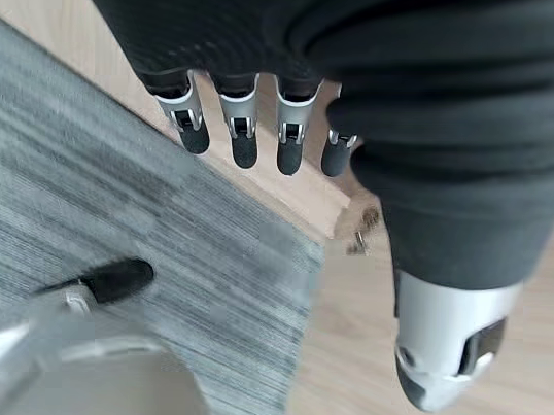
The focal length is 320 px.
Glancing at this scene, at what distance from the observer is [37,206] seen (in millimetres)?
517

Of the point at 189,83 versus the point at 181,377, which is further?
the point at 181,377

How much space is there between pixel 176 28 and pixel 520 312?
0.446 m

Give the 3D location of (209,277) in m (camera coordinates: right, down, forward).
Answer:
(-0.136, 0.142, 0.637)

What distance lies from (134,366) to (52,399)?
0.044m

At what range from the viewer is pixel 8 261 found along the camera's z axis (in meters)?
0.484

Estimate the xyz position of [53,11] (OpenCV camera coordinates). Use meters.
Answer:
(-0.346, -0.300, 0.523)

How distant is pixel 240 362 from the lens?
63.9 cm

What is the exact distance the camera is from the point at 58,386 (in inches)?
6.62

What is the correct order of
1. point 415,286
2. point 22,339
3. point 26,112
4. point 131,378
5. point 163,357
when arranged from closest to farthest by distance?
point 415,286, point 131,378, point 163,357, point 22,339, point 26,112

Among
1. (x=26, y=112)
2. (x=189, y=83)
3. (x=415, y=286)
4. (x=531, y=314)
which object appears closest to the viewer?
(x=415, y=286)

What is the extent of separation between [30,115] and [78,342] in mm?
485

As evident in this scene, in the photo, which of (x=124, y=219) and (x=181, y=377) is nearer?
(x=181, y=377)

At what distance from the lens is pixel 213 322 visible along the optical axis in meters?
0.626

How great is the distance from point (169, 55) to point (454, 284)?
3.25 inches

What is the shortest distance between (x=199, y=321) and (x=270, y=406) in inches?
9.85

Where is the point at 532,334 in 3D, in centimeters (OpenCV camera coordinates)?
(27.7, 13.8, 34.6)

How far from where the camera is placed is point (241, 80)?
0.444 feet

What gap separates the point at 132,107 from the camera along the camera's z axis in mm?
594

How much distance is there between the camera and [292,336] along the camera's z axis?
0.711 meters

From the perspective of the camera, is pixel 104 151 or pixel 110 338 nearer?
pixel 110 338

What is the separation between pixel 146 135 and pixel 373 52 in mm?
637

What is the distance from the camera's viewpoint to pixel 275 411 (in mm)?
659
